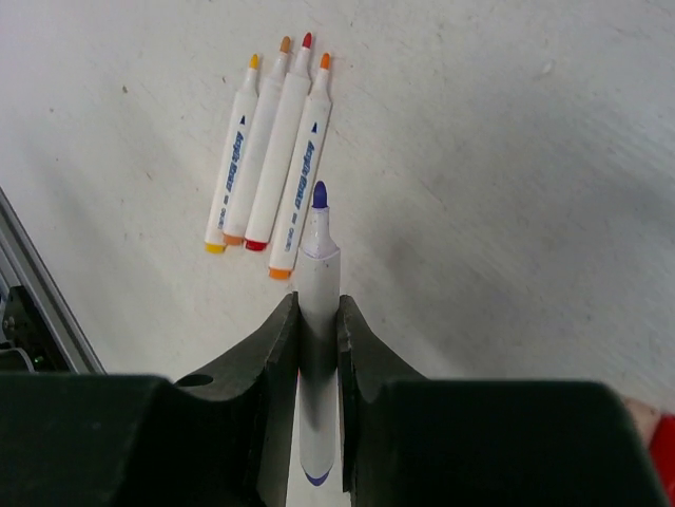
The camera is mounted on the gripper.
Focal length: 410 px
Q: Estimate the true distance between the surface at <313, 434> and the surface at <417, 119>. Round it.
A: Approximately 13 centimeters
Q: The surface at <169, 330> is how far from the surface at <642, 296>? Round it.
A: Approximately 27 centimeters
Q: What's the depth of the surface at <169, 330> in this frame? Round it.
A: Approximately 29 centimeters
